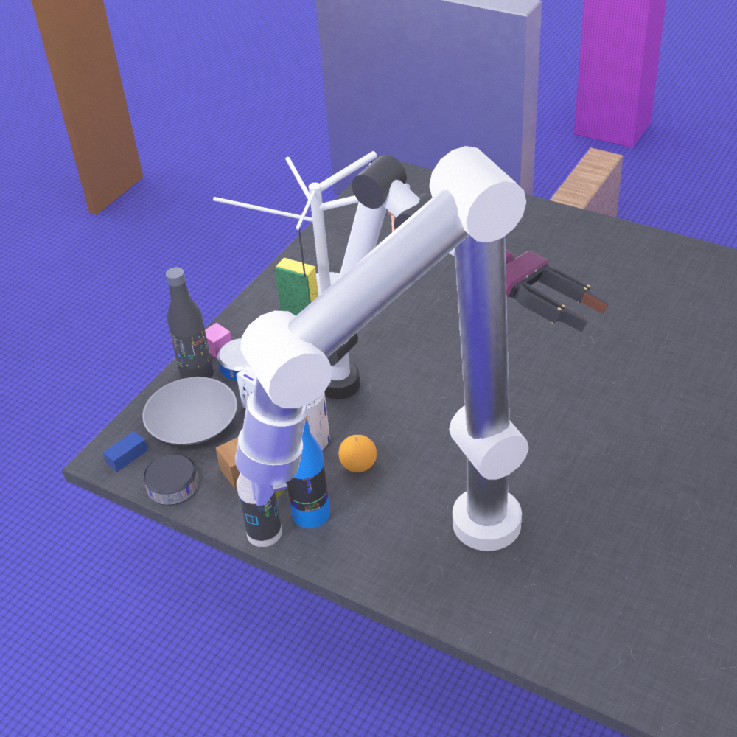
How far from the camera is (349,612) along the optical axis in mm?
2464

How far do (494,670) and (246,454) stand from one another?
1.613 ft

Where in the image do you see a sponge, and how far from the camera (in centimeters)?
(295,285), 199.6 centimeters

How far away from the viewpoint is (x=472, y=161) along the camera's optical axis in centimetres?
129.7

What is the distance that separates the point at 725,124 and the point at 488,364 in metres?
2.719

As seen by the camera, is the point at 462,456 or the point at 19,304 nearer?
the point at 462,456

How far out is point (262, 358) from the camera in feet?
4.221

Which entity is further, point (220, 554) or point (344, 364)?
point (220, 554)

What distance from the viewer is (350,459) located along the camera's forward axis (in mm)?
1802

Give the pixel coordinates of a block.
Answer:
(125, 451)

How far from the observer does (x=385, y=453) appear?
6.116 feet

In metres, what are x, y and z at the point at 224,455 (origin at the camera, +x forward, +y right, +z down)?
(1.811, -0.231, 0.139)

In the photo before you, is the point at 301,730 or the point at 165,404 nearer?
the point at 165,404

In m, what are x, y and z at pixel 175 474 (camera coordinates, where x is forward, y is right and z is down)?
(1.809, -0.310, 0.171)

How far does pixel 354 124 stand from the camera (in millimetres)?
3435

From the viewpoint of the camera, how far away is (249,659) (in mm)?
2389

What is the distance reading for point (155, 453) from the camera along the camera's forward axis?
1895 millimetres

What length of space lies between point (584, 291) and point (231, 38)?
3.296 meters

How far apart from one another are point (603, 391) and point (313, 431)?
509 mm
